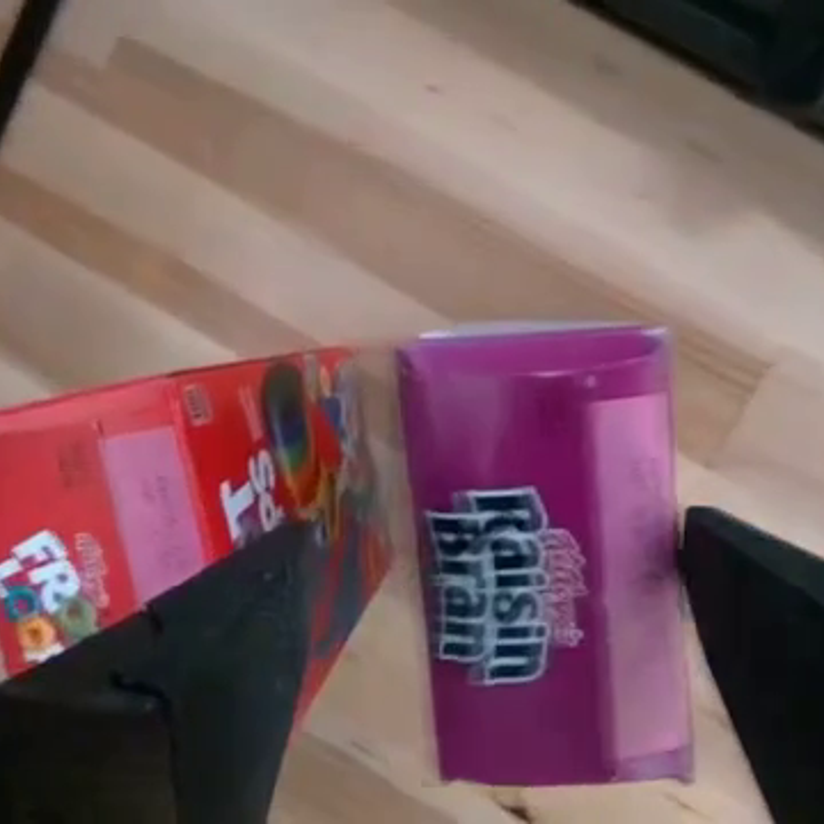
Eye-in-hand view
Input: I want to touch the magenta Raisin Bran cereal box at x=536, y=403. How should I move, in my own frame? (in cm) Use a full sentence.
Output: Getting the fingertips onto the magenta Raisin Bran cereal box at x=536, y=403 requires moving 0.4 cm to the right, 2.0 cm up and 0.4 cm forward.
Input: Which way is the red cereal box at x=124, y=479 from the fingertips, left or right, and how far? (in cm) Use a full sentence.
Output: Laterally, the red cereal box at x=124, y=479 lies away from the gripper tips by 6.1 cm to the left.
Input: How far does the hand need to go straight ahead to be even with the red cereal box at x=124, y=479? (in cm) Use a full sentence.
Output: Ignoring sideways offset, the red cereal box at x=124, y=479 is ahead of the fingertips along the gripper's axis by 1.3 cm.
